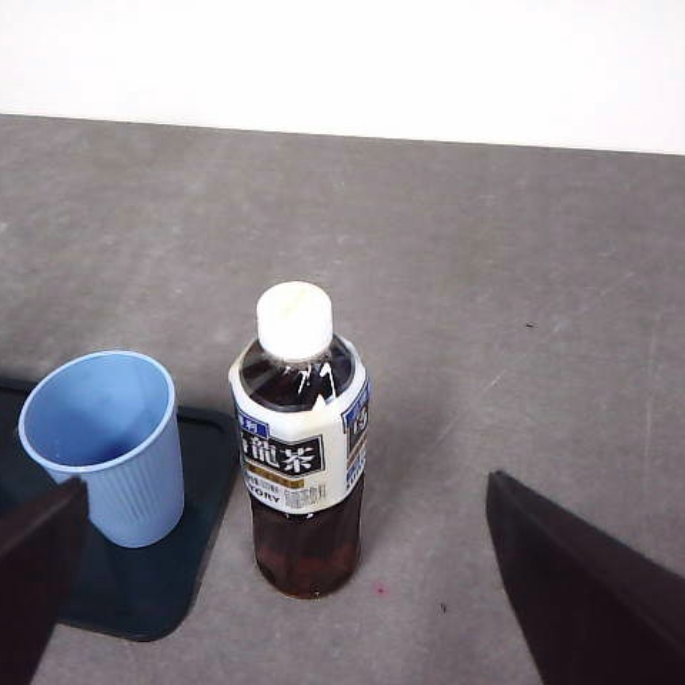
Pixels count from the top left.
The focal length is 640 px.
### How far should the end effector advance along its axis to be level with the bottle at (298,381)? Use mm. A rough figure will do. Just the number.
134

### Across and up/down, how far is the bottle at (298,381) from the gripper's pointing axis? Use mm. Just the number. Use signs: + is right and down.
4, 39

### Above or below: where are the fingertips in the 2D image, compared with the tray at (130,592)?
above

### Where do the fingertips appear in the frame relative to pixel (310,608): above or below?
above

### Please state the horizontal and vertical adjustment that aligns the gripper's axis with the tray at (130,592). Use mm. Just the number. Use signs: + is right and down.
-92, 204

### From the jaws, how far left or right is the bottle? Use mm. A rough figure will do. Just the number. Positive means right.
4

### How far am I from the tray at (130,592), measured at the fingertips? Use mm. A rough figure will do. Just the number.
298

